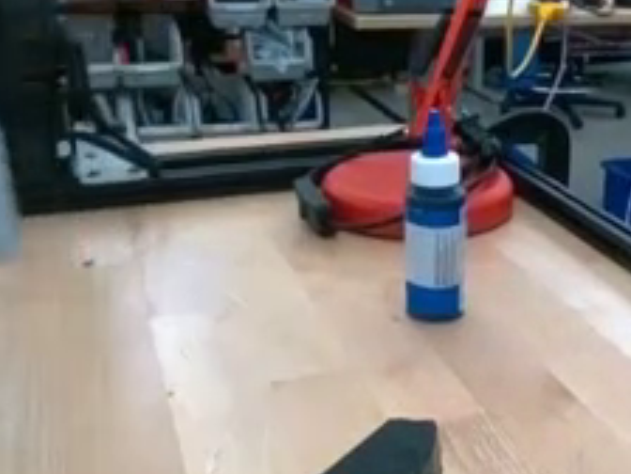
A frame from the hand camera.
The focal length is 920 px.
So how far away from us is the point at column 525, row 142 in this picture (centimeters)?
Approximately 80.7 centimeters.
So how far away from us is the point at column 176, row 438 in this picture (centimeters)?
Approximately 42.6 centimeters.
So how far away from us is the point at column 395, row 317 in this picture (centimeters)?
Approximately 53.2 centimeters.
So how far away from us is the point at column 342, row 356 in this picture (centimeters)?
Approximately 49.2 centimeters.
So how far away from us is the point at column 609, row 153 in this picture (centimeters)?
Approximately 328.4 centimeters.
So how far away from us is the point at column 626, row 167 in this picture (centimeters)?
Approximately 293.4 centimeters.
